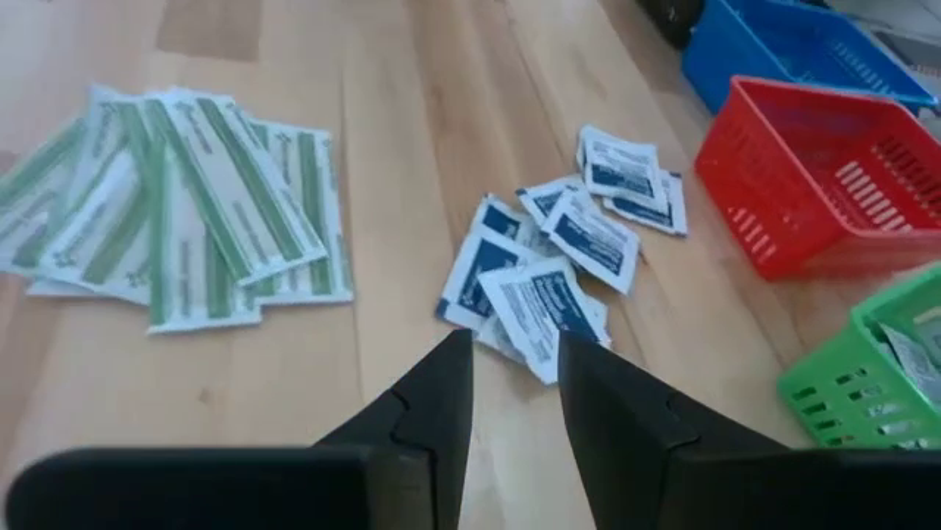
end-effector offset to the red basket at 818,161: 9.4 inches right, 0.3 inches up, 9.8 inches forward
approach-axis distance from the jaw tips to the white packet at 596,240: 5.3 inches
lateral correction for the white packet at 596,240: right
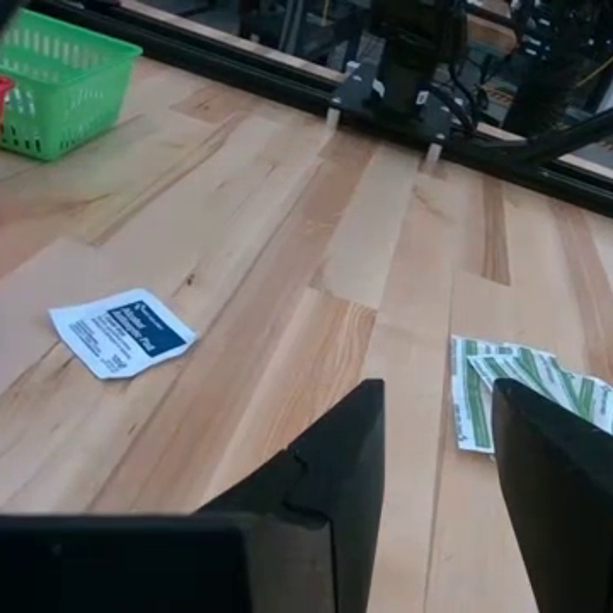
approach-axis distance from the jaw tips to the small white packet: 5.4 inches
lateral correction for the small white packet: left
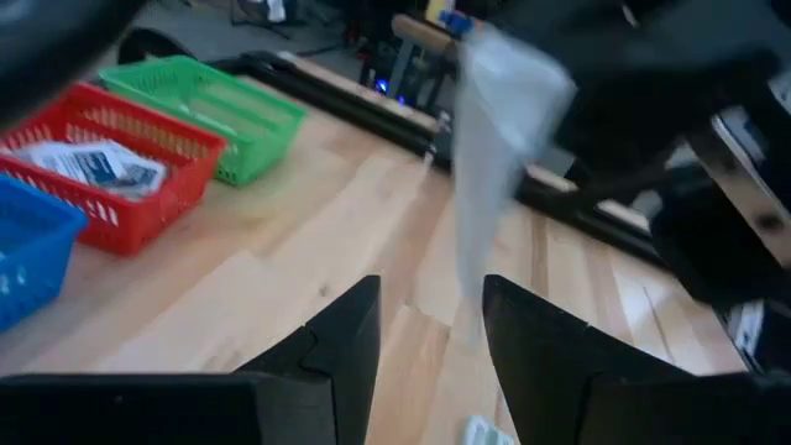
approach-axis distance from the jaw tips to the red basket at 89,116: 9.4 inches
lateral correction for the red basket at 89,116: left
